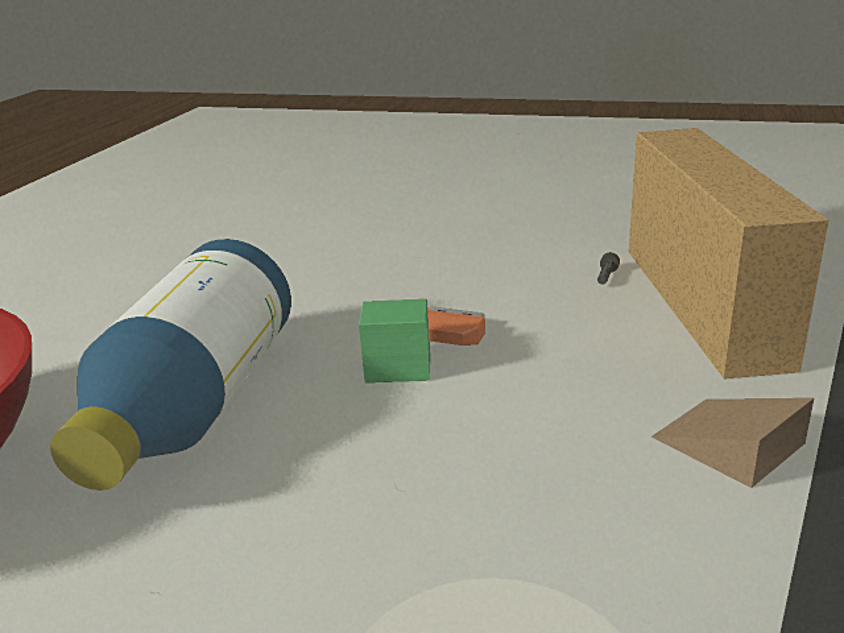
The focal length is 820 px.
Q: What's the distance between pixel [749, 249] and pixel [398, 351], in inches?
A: 7 inches
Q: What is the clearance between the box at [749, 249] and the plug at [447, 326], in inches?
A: 4 inches
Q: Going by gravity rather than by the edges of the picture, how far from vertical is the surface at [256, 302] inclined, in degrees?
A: 25 deg
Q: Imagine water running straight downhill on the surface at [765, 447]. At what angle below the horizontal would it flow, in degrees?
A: 90 deg
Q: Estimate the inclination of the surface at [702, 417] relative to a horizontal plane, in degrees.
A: 26 deg
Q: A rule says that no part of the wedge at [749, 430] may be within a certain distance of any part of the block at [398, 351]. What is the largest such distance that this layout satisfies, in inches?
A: 4 inches
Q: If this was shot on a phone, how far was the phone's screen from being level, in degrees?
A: 62 deg
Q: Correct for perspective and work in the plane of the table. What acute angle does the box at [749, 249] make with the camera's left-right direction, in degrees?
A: 86 deg
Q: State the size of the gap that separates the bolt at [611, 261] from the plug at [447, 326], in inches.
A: 3 inches
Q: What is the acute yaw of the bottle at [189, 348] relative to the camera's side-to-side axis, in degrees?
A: 78 deg
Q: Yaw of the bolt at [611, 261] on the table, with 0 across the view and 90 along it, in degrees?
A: 69 deg
